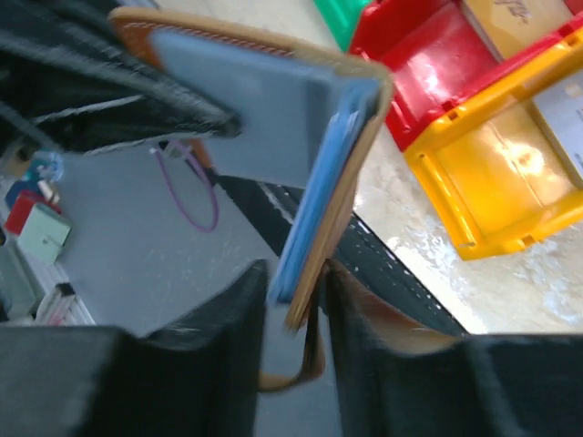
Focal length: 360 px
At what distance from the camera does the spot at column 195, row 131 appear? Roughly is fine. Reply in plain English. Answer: Looking through the camera, the spot at column 195, row 131 is about 15cm away.
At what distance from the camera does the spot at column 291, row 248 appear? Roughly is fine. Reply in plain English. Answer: Looking through the camera, the spot at column 291, row 248 is about 10cm away.
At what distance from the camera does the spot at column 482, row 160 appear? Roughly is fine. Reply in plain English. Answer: Looking through the camera, the spot at column 482, row 160 is about 35cm away.
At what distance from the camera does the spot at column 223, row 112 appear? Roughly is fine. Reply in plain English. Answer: Looking through the camera, the spot at column 223, row 112 is about 14cm away.
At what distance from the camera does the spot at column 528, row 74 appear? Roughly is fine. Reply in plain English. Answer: Looking through the camera, the spot at column 528, row 74 is about 26cm away.
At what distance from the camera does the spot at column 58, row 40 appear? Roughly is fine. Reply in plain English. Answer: Looking through the camera, the spot at column 58, row 40 is about 11cm away.
